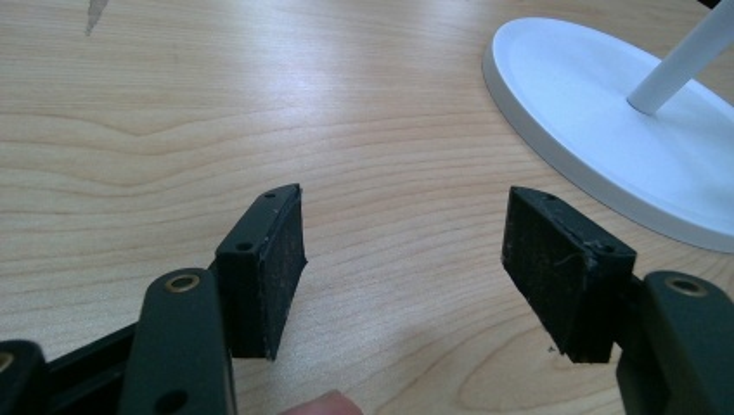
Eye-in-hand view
From the camera's viewpoint, the farther of the spot at [703, 391] and the spot at [262, 327] is the spot at [262, 327].
Measured in 3D, the distance from the spot at [68, 104] to the spot at [37, 322] is 85 mm.
Of the pair the spot at [283, 255] and the spot at [369, 108], the one farther out is the spot at [369, 108].
